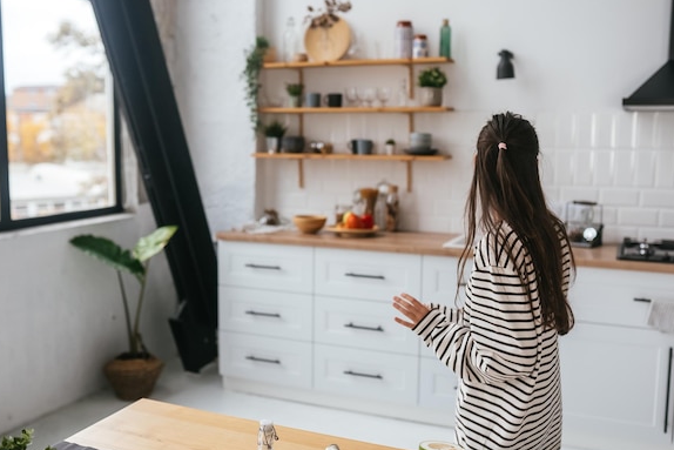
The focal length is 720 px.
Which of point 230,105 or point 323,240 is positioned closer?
point 323,240

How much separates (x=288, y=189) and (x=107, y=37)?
1502 millimetres

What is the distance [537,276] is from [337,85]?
2.95m

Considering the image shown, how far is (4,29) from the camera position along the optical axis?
3670 millimetres

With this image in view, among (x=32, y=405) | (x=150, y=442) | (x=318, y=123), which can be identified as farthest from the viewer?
(x=318, y=123)

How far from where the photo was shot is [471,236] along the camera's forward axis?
1946mm

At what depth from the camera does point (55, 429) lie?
3.74 m

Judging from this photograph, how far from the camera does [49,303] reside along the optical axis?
3.93m

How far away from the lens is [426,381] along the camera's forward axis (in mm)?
3827

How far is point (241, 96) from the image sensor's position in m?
4.70

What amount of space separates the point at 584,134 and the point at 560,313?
8.04 feet

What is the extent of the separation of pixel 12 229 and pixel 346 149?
2.01m

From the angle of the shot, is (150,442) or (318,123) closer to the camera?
(150,442)

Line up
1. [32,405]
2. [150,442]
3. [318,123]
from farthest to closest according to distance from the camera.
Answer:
[318,123] > [32,405] > [150,442]

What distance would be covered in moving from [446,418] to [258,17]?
2.73 meters

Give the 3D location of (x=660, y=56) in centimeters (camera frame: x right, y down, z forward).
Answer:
(174, -90, 388)

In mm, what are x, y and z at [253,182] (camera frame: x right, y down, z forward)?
(-551, -277, 4709)

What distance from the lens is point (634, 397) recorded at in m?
3.46

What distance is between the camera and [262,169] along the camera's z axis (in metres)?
4.80

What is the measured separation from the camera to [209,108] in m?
4.80

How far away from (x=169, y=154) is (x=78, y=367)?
1348 millimetres

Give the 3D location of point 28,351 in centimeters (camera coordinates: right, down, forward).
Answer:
(-163, 67, 380)

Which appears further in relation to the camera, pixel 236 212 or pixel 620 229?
pixel 236 212
